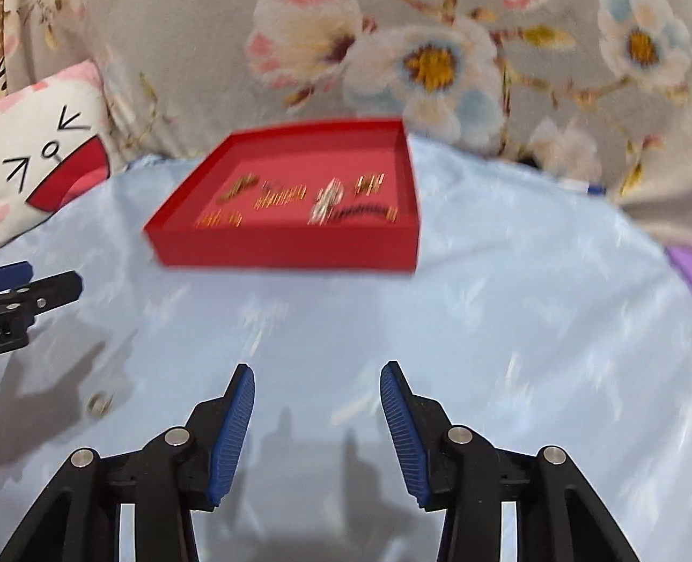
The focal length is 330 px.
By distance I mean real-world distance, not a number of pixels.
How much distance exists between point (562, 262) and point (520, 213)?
0.236 ft

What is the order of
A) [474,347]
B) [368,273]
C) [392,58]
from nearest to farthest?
[474,347], [368,273], [392,58]

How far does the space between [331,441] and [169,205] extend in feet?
0.898

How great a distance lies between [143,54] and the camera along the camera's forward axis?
0.398 meters

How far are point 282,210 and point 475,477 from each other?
32.2 centimetres

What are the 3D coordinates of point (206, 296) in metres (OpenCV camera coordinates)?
(-0.114, 0.013, 0.257)

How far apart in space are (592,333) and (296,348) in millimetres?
235

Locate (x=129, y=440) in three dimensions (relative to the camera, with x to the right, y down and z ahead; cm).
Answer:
(-12.8, 9.6, 15.1)

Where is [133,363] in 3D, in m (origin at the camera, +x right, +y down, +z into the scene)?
(-0.152, 0.059, 0.198)

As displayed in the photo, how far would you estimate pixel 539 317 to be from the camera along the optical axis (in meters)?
0.234

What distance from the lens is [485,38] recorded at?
303 millimetres

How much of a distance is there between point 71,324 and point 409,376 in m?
0.291

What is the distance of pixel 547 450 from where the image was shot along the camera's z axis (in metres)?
0.067

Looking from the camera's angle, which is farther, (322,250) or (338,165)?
(338,165)

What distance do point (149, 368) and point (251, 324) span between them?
3.24 inches

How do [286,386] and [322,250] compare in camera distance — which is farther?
[322,250]

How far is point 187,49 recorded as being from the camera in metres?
0.391

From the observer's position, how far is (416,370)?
0.201 metres

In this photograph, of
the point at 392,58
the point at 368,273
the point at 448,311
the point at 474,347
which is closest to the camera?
the point at 474,347

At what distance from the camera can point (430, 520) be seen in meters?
0.126

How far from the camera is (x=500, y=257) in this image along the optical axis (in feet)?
0.917

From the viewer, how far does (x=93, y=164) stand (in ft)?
1.499

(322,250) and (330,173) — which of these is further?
(330,173)
